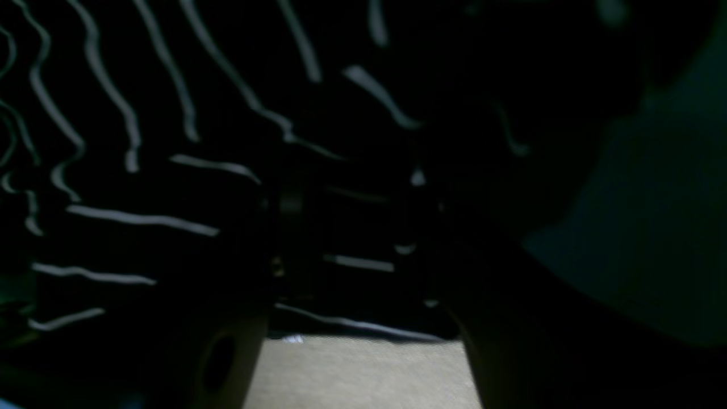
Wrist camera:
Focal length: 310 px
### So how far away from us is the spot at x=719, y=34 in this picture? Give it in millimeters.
approximately 75 millimeters

